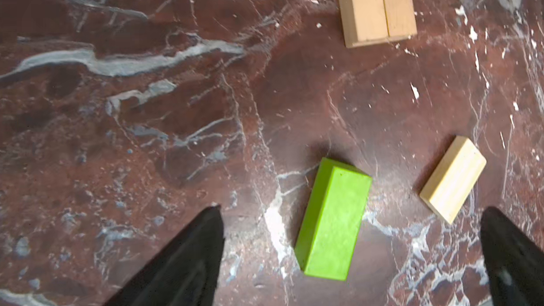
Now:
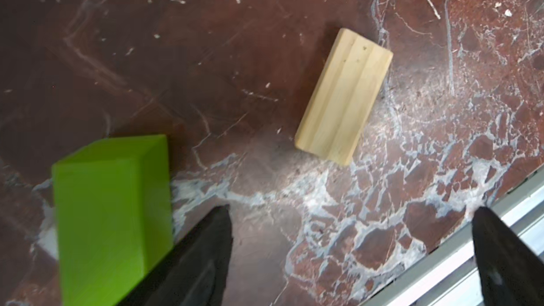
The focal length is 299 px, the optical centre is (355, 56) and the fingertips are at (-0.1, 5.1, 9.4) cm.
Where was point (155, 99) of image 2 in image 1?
[357, 143]
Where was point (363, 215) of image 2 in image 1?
[441, 266]
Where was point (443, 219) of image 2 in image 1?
[483, 286]
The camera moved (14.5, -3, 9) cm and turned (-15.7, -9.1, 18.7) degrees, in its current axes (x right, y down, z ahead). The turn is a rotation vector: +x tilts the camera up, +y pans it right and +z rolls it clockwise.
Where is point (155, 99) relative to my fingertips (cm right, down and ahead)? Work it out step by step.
In image 1: (357, 143)
Lens distortion: small
Without the rotation = (357, 143) rotated by (15.7, 9.1, -18.7) degrees = (418, 48)
Disparity in x = 418 - 155 = 263 px
Pixels from centre = 418 - 355 = 63 px
Depth = (focal length * move right - pixels from centre * move ahead) / disparity = (299 * 14.5 - 63 * 9) / 263 = (4335.5 - 567) / 263 = 3768.5 / 263 = 14.3 cm
Right of the camera ~ -9.6 cm
Down from the camera ~ 1.9 cm
Offset = (right, down, depth) - fingertips = (-9.6, 1.9, 14.3) - (-0.1, 5.1, 9.4) = (-9.5, -3.2, 4.9) cm
Would closing now pinch that exact spot? no
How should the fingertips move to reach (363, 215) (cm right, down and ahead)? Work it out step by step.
In image 1: (441, 266)
Lens distortion: small
Without the rotation = (441, 266) rotated by (15.7, 9.1, -18.7) degrees = (528, 131)
Disparity in x = 528 - 363 = 165 px
Pixels from centre = 528 - 355 = 173 px
Depth = (focal length * move right - pixels from centre * move ahead) / disparity = (299 * 14.5 - 173 * 9) / 165 = (4335.5 - 1557) / 165 = 2778.5 / 165 = 16.8 cm
Right of the camera ~ 0.5 cm
Down from the camera ~ 8.4 cm
Offset = (right, down, depth) - fingertips = (0.5, 8.4, 16.8) - (-0.1, 5.1, 9.4) = (0.6, 3.3, 7.4) cm
Would closing now pinch that exact spot? no
